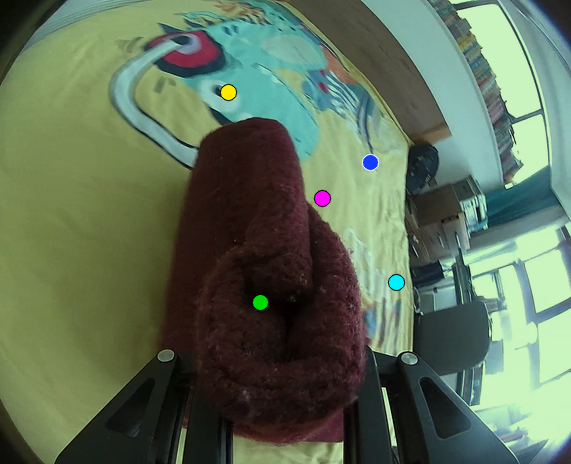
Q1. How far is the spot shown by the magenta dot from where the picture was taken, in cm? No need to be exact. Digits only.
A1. 45

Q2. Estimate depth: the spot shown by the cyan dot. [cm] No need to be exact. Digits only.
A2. 67

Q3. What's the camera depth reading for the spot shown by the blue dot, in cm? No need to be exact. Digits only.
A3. 81

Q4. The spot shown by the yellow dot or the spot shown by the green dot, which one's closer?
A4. spot shown by the green dot

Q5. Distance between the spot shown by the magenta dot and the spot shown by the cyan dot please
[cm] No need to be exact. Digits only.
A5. 43

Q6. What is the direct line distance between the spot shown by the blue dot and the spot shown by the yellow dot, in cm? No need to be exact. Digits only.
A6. 66

